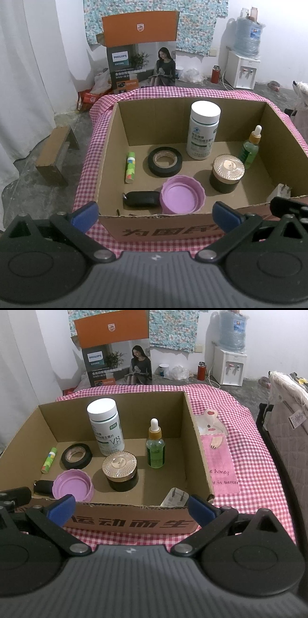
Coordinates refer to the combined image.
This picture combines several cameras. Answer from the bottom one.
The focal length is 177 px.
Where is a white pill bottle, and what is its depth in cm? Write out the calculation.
Position in the image: (106, 426)
Edges: (93, 430), (120, 422)
Span in the image = √((120 − 93)² + (430 − 422)²) = 28 px
Real span ≈ 5.2 cm
Distance from the camera = focal length × real span / span in the image = 177 × 5.2 / 28 = 32.9 cm
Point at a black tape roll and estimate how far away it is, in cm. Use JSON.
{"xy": [77, 455], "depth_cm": 37.4}
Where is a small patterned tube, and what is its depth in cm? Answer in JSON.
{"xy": [49, 460], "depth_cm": 36.6}
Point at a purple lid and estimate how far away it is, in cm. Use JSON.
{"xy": [72, 485], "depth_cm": 32.1}
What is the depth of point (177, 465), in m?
0.327
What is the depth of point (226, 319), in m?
0.999
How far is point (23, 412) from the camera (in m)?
1.187
